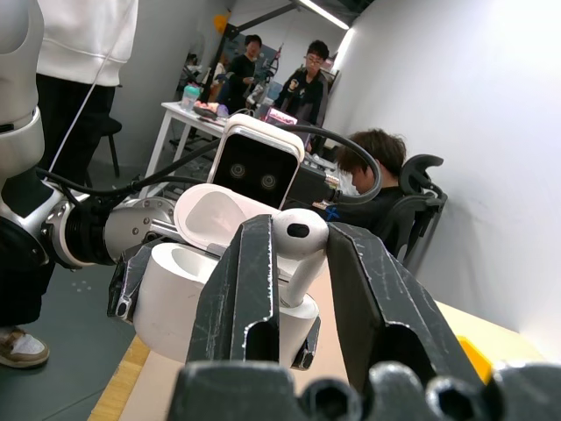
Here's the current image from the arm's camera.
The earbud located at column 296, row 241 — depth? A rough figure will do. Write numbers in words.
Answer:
four inches
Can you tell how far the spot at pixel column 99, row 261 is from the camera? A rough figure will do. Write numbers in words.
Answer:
twelve inches
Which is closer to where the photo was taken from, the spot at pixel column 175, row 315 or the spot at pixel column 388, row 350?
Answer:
the spot at pixel column 388, row 350
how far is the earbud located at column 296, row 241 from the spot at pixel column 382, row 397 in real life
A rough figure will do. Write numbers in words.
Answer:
two inches
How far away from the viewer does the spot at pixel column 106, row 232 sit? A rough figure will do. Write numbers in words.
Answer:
eleven inches
